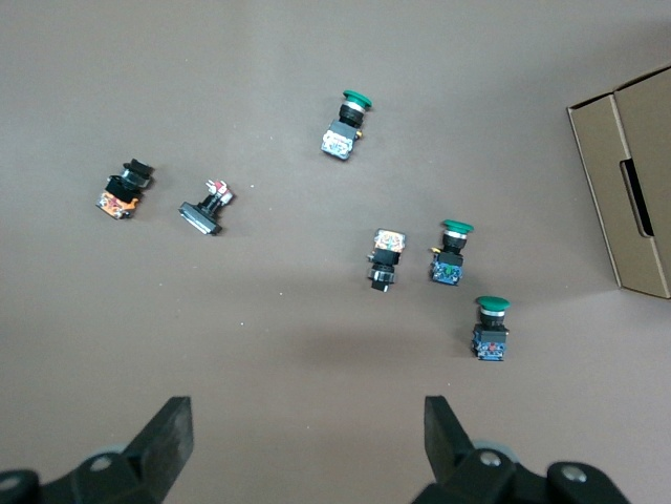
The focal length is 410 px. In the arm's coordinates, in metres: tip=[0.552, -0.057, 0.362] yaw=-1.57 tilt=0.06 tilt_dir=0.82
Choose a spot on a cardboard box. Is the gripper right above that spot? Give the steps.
Cardboard box: pixel (623, 125)
Where the gripper would land: (340, 278)
Error right in the image ≈ 0.299 m
Error up in the image ≈ 0.169 m
Image right, in the arm's axes = (cos(yaw), sin(yaw)) = (cos(-1.57), sin(-1.57)) = (0.001, -1.000)
Image up, in the arm's axes = (-sin(yaw), cos(yaw)) = (1.000, 0.001)
Move = error right × image right + error up × image up = 0.299 × (0.001, -1.000) + 0.169 × (1.000, 0.001) = (0.169, -0.299) m
Target = tip + move = (0.552, -0.057) + (0.169, -0.299) = (0.721, -0.356) m
Distance to move = √(0.169² + (-0.299)²) = 0.343 m
Lined up (within 0.02 m)? 0.343 ≥ 0.02, so no
